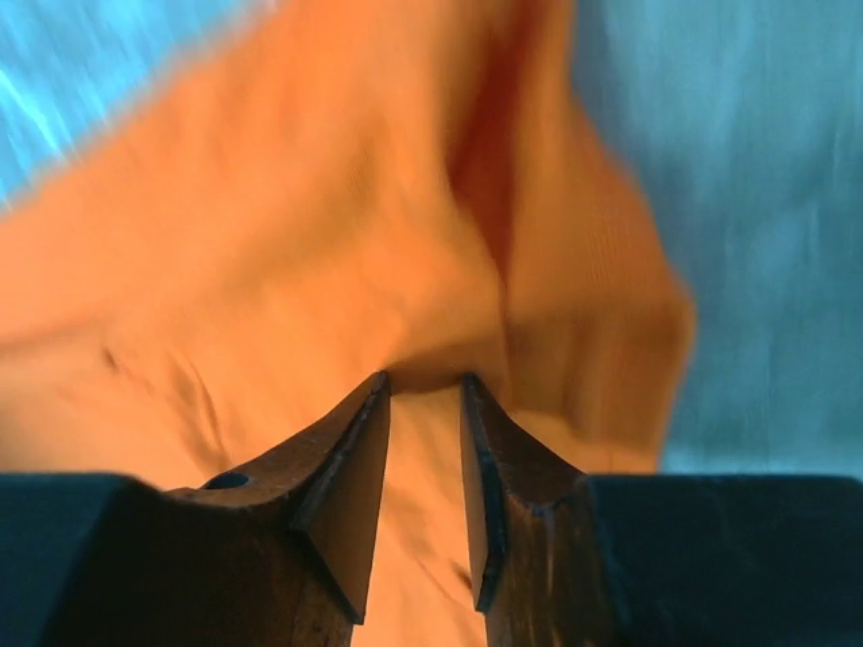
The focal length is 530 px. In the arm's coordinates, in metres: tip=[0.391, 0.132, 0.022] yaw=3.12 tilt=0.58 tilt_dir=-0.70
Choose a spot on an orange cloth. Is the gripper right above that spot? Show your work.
Orange cloth: at (360, 188)
Going straight down, the gripper lands at: (429, 379)
Offset right in the image ≈ -0.019 m
Offset up in the image ≈ 0.053 m
Image right, in the arm's axes = (cos(yaw), sin(yaw)) = (cos(3.12), sin(3.12)) = (-1.000, 0.022)
Image up, in the arm's axes = (-sin(yaw), cos(yaw)) = (-0.022, -1.000)
Move = offset right × image right + offset up × image up = -0.019 × (-1.000, 0.022) + 0.053 × (-0.022, -1.000) = (0.018, -0.053) m
Target = tip + move = (0.391, 0.132) + (0.018, -0.053) = (0.409, 0.079) m
Length of the move = √(0.018² + (-0.053)²) = 0.056 m
Lined up (within 0.02 m)? 0.056 ≥ 0.02, so no
